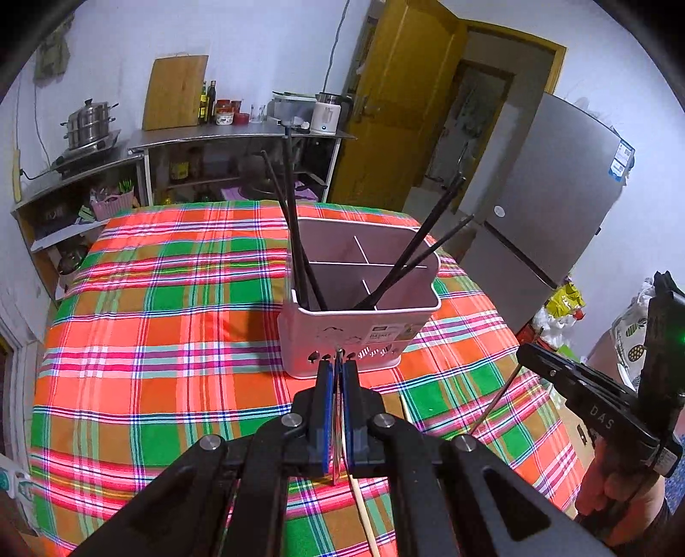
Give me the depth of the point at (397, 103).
Approximately 1.4 metres.

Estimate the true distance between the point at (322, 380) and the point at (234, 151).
Approximately 1.6 metres.

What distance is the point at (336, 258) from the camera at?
Approximately 0.3 metres.

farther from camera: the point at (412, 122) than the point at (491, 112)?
No.

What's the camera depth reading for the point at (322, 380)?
Approximately 0.1 metres.

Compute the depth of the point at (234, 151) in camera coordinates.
Approximately 1.3 metres.

